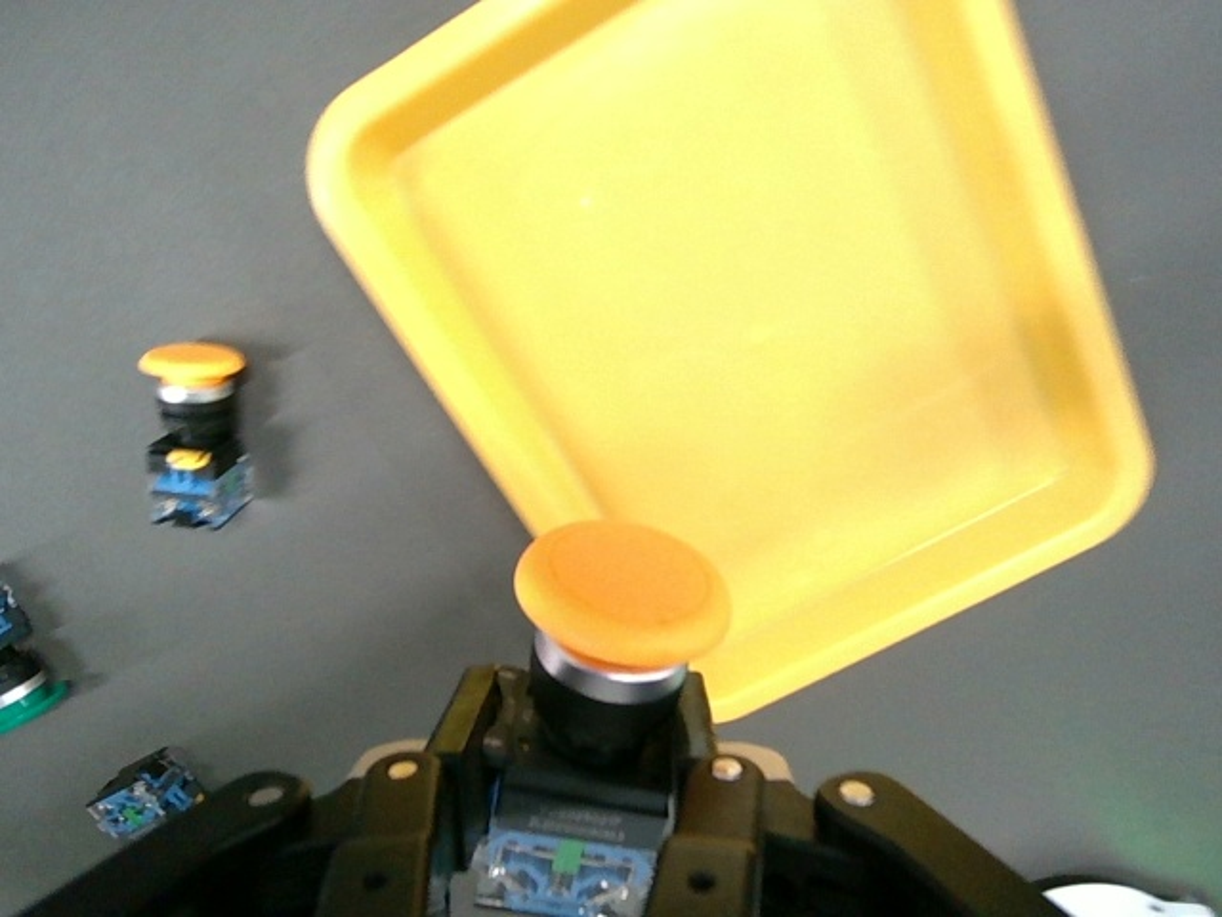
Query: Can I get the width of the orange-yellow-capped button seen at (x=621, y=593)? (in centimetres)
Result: 3.8 centimetres.
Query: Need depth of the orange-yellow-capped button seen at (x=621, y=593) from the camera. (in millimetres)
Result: 132 millimetres.
